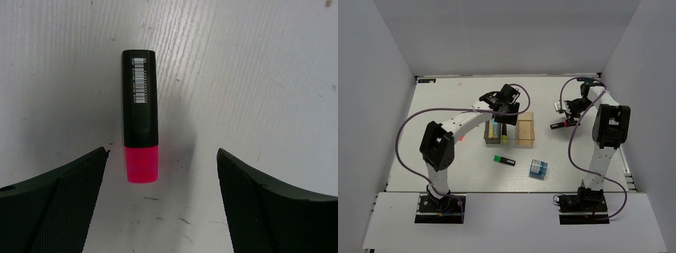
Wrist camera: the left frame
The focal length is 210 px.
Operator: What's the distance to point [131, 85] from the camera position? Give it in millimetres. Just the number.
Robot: 152
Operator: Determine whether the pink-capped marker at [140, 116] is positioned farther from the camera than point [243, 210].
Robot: yes
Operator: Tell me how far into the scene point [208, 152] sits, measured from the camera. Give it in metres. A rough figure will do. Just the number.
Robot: 0.19
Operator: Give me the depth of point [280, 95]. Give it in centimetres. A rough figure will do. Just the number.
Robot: 19
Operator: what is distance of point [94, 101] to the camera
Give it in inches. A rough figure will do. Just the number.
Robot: 6
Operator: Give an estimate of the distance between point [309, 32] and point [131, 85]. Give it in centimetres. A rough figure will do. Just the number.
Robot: 16
